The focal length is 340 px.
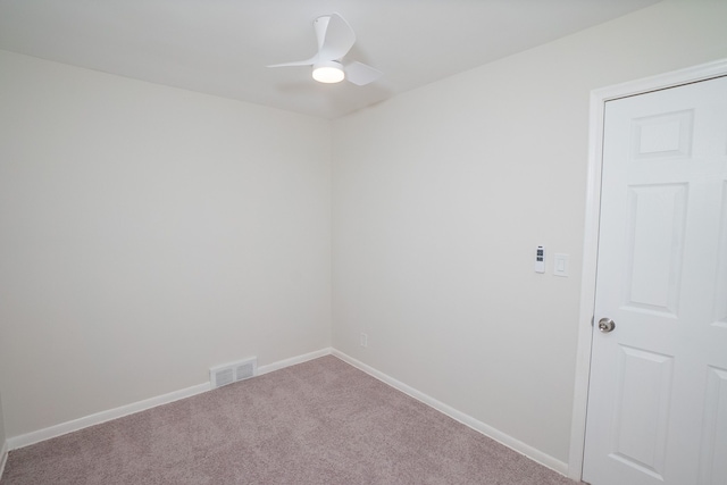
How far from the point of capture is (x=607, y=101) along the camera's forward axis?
69.7 inches

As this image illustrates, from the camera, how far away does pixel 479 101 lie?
2312 millimetres

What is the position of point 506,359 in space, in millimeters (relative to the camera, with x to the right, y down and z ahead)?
(952, 782, 2262)

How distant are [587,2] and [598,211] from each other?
3.32 ft

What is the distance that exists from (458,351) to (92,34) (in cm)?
306

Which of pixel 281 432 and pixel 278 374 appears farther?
pixel 278 374

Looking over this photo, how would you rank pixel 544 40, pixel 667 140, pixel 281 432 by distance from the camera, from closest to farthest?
pixel 667 140 < pixel 544 40 < pixel 281 432

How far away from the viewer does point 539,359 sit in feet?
6.89

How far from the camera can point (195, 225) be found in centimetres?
284

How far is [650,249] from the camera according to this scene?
168cm

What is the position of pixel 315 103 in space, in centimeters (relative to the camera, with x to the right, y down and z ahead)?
(-44, -126, 308)

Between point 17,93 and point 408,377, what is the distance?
343cm

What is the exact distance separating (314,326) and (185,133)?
2214 millimetres

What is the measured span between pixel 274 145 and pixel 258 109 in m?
0.34

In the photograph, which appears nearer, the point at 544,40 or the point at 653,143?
the point at 653,143

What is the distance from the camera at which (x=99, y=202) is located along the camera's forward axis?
243 cm

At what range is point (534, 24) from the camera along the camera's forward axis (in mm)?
1779

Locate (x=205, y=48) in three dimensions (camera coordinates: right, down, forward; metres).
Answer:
(-0.96, -1.18, 2.06)

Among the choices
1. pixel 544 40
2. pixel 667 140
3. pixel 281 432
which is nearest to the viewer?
pixel 667 140

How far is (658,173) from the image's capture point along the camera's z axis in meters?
1.64

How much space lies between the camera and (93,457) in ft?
6.99

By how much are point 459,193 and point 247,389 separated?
245 cm

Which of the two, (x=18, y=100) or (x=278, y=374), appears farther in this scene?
(x=278, y=374)
